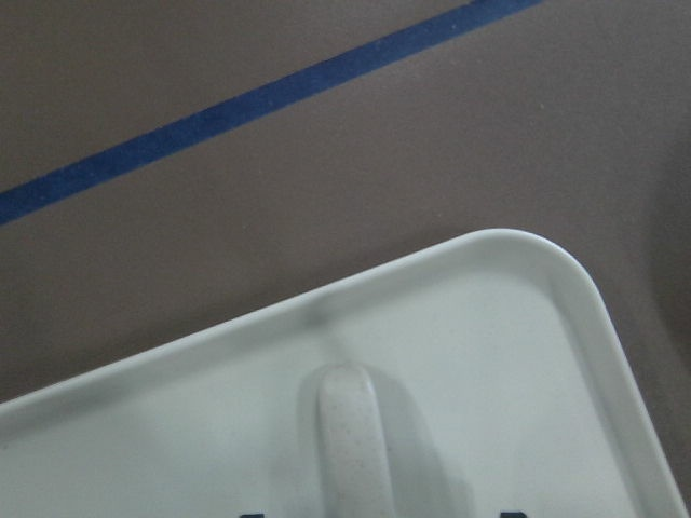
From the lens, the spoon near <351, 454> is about 6.3 inches away.
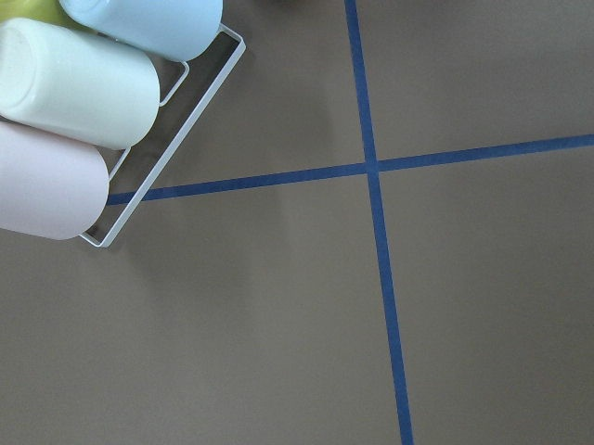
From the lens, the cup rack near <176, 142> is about 15.2 inches away.
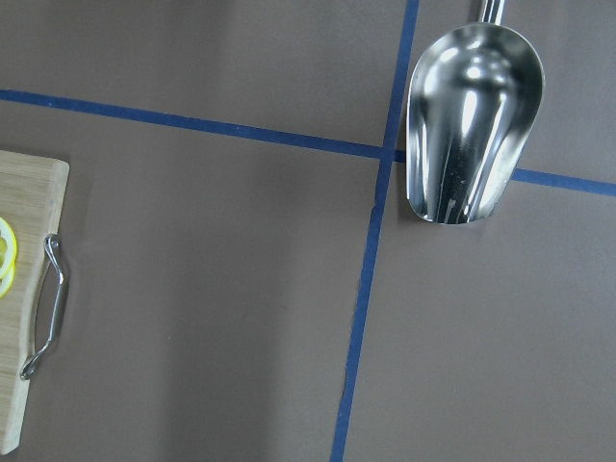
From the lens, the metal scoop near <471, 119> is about 13.1 inches away.
